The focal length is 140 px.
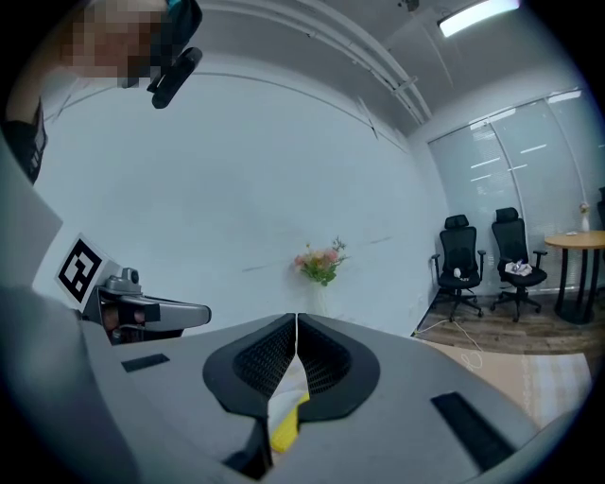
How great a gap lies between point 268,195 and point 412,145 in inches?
101.58

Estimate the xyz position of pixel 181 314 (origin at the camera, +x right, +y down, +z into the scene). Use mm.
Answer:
(-133, 81, 119)

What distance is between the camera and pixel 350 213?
29.20 inches

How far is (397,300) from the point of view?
91.0 centimetres

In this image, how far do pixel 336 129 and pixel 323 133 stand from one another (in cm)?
16.2

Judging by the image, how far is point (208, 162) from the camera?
447 millimetres

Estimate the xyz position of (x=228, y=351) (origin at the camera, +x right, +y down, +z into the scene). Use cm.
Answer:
(-3.5, 5.2, 5.4)

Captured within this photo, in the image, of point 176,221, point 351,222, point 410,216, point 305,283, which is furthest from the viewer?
point 410,216

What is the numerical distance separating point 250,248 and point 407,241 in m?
1.254

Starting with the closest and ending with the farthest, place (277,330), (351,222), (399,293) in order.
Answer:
(277,330) → (351,222) → (399,293)

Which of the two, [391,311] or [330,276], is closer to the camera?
[330,276]

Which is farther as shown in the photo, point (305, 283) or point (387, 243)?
point (387, 243)

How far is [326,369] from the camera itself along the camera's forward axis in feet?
0.232

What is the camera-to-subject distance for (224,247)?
45.0cm

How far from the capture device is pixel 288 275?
53.6 cm

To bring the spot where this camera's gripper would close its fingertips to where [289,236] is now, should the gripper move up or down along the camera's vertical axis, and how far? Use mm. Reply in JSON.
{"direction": "up", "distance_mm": 73}

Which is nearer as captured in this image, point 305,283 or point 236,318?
point 236,318

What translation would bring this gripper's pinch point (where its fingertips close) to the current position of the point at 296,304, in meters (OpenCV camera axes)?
(-0.011, 0.199, 0.430)

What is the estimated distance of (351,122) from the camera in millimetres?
914

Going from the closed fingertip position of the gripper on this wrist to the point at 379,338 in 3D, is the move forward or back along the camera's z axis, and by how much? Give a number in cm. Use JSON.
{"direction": "back", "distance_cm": 4.0}

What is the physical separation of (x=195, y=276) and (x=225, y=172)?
0.392m

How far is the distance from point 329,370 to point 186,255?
0.505m

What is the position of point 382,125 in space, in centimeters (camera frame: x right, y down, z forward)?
(94.5, -135.3, 123.6)

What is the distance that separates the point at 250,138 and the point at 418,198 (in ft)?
5.996

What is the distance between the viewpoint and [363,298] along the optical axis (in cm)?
72.0

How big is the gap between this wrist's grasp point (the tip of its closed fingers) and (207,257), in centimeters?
43.8

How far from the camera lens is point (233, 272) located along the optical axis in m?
0.451
